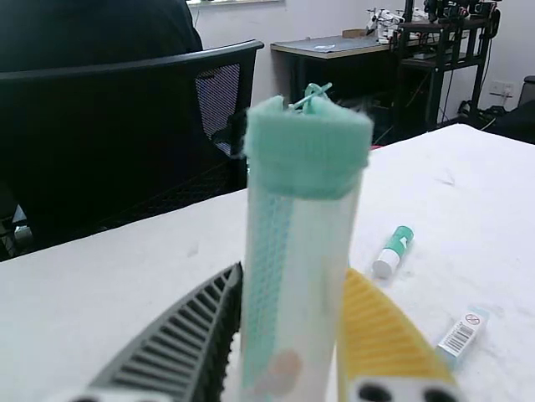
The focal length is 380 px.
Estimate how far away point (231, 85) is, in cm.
70.6
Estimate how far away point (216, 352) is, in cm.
10.1
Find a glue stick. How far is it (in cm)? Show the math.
Position in the image: (393, 249)
Endpoints: (383, 247), (401, 258)
Size in pixels = sqrt((401 - 383)^2 + (258 - 247)^2) = 21 px
Physical size: about 2.1 cm
Depth = focal length * physical size / size in pixels = 380 * 2.1 / 21 = 38.0 cm
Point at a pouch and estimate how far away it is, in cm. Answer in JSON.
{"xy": [304, 193], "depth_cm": 9.1}
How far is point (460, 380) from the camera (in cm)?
27.3
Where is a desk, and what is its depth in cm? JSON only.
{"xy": [109, 285], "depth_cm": 41.0}
